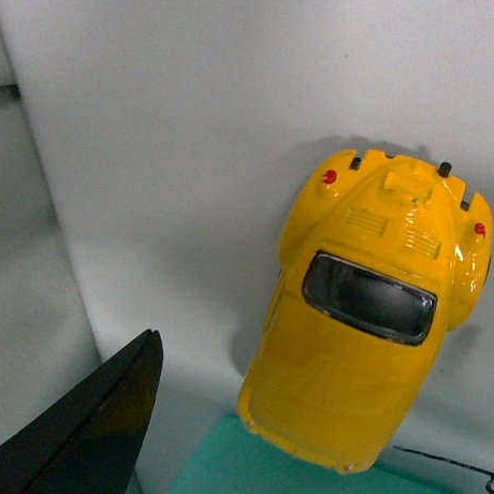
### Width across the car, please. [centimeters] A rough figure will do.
About 4 cm.

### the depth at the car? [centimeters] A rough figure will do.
About 8 cm.

